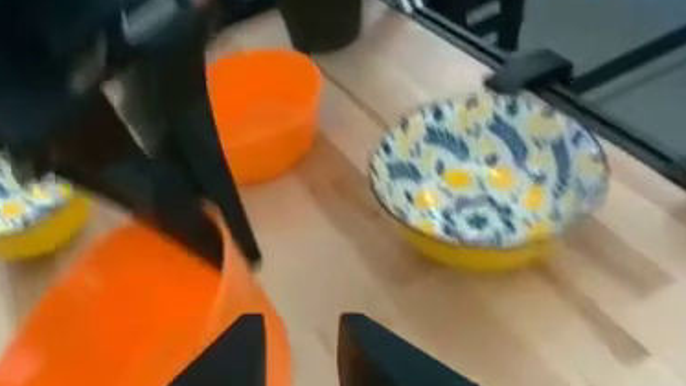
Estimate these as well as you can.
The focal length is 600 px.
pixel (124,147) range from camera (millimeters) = 163
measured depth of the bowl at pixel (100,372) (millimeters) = 212
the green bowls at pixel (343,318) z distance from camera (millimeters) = can't see any green bowls
